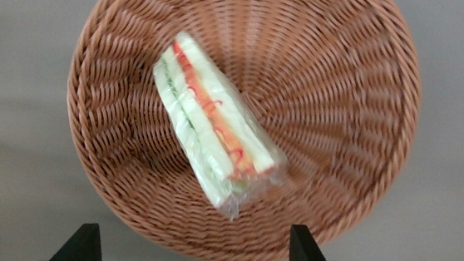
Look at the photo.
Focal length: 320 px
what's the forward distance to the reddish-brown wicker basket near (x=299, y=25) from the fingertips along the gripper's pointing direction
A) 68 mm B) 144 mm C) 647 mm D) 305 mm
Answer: B
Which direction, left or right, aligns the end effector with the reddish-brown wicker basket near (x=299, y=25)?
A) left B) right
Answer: B
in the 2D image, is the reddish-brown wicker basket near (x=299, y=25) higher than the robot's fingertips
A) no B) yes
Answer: B
